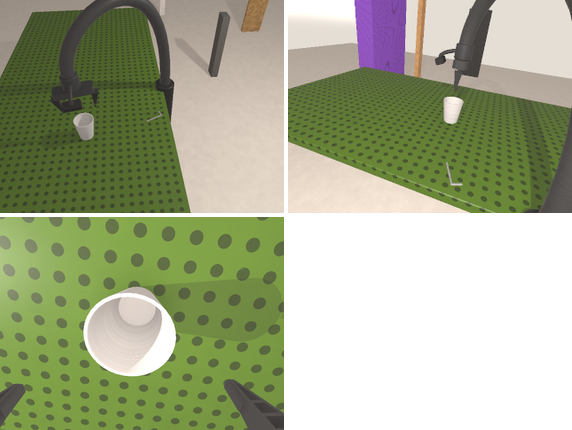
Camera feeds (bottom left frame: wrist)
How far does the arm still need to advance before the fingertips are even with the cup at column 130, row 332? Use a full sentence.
The forward offset of the cup at column 130, row 332 from the gripper's fingertips along the tool axis is 0.116 m.
